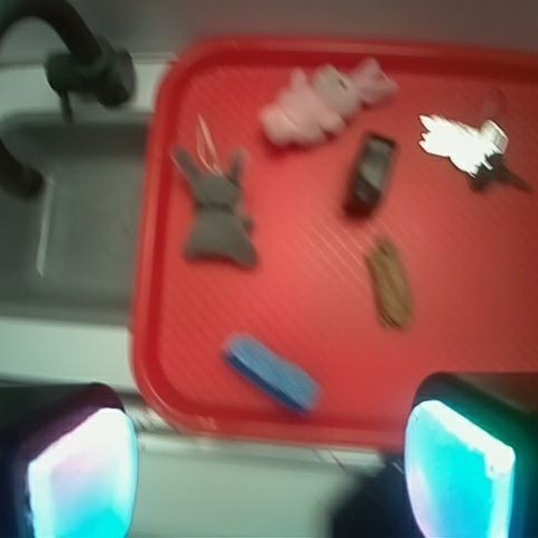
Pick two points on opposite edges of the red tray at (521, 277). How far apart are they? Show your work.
True span ≈ 35.2 cm
Edges: (379, 446), (393, 42)
Span in the image = √((393 − 379)² + (446 − 42)²) = 404 px
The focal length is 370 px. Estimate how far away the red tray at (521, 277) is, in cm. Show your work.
Distance from the camera = focal length × true span / span in the image = 370 × 35.2 / 404 = 32.2 cm
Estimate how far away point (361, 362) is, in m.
0.309
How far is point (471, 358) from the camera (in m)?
0.303
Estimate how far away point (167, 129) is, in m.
0.330
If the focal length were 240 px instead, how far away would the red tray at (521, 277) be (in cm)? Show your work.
Distance from the camera = focal length × true span / span in the image = 240 × 35.2 / 404 = 20.9 cm
